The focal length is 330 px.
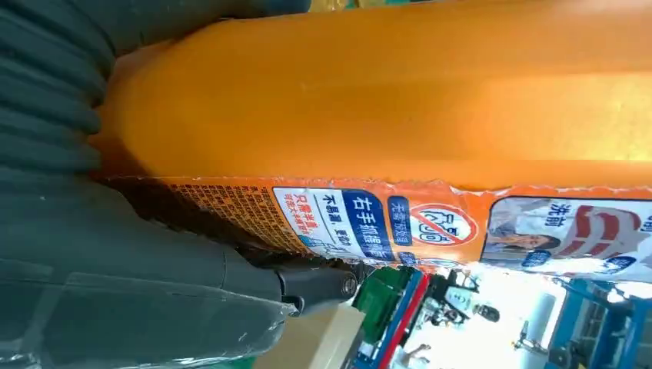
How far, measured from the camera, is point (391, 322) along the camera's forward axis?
7.775 ft

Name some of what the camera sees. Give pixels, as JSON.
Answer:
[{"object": "bottle", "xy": [384, 100]}]
